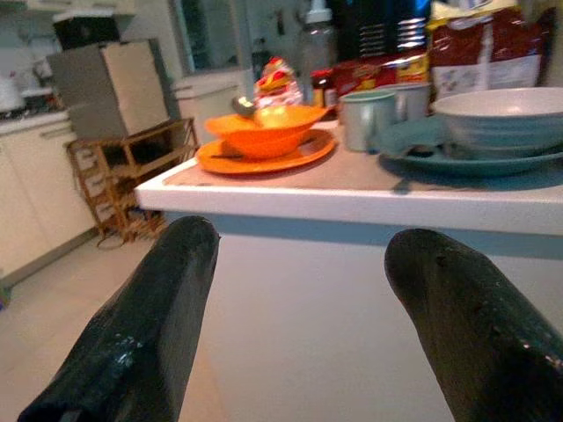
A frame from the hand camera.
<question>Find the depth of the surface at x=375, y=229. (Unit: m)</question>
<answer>About 0.387 m.</answer>
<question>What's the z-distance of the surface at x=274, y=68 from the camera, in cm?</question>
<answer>70.8 cm from the camera.</answer>
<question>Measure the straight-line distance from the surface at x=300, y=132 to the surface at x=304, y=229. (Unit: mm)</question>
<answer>I'd say 153 mm.</answer>
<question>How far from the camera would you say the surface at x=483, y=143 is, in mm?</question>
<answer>352 mm from the camera.</answer>
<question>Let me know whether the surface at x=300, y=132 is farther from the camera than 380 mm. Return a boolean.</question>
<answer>True</answer>
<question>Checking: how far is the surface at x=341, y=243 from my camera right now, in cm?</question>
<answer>The depth is 41.1 cm.</answer>
